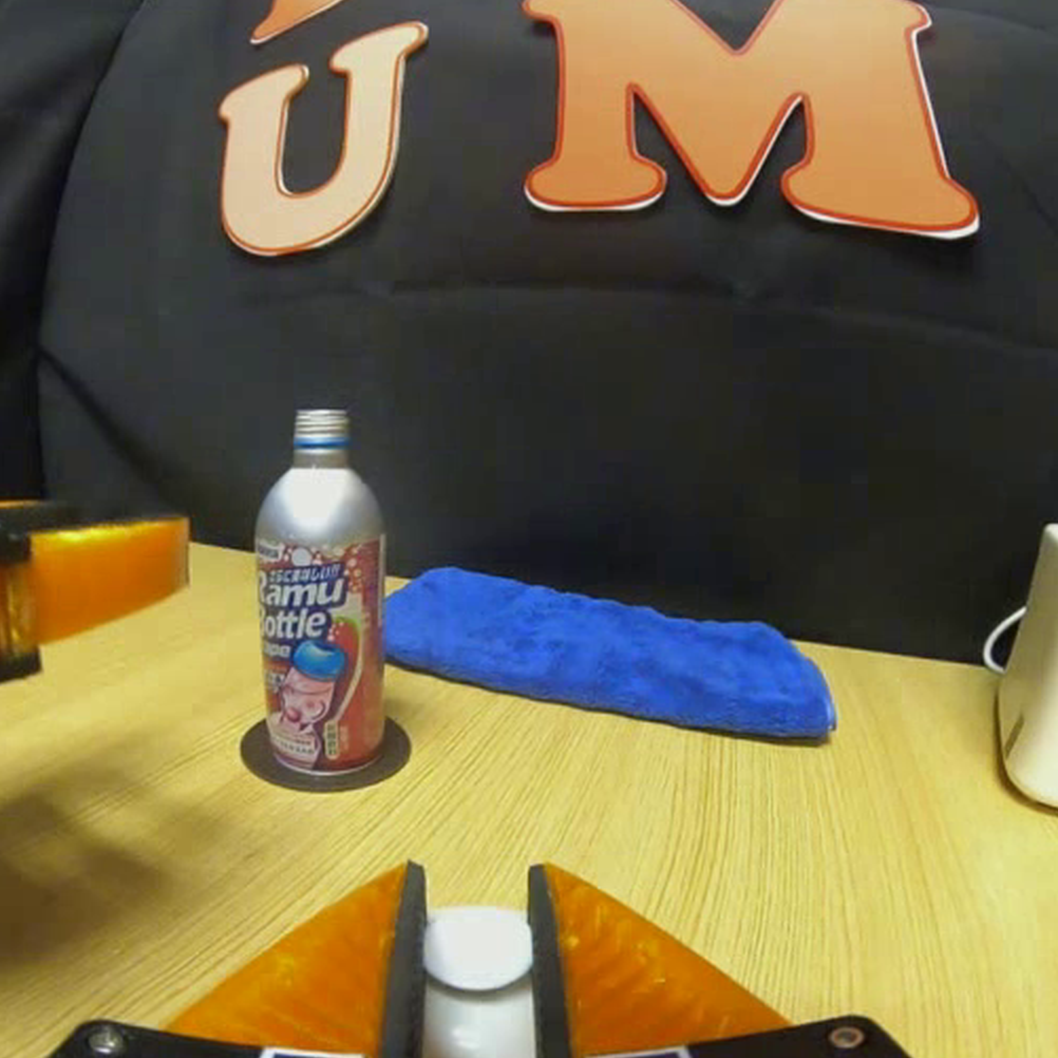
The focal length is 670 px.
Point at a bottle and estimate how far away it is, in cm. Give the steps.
Position in the image: (322, 600)
Opposite edges: (259, 595), (383, 593)
Span in the image = sqrt((383 - 259)**2 + (595 - 593)**2) = 124 px
Actual span ~ 5.9 cm
Distance from the camera = focal length * actual span / span in the image = 670 * 5.9 / 124 = 31.9 cm
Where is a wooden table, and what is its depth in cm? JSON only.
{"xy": [843, 907], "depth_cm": 22.7}
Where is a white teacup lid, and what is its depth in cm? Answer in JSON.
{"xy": [478, 1044], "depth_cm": 9.3}
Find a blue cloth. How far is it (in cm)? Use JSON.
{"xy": [611, 653], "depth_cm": 47.1}
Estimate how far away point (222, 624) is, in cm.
56.3
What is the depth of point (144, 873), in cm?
24.3
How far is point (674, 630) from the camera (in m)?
0.51
